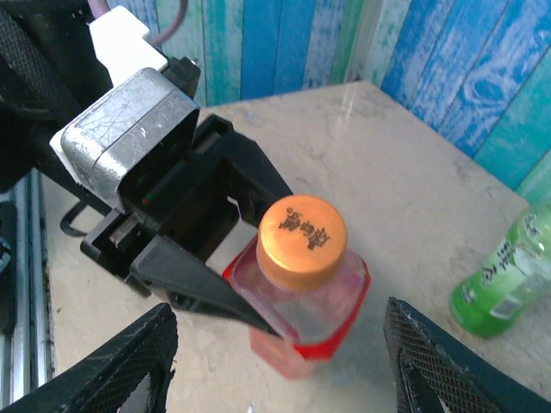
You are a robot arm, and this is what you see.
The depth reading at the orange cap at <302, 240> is 107 mm.
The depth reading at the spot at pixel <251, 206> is 198 mm.
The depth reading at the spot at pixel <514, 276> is 321 mm.
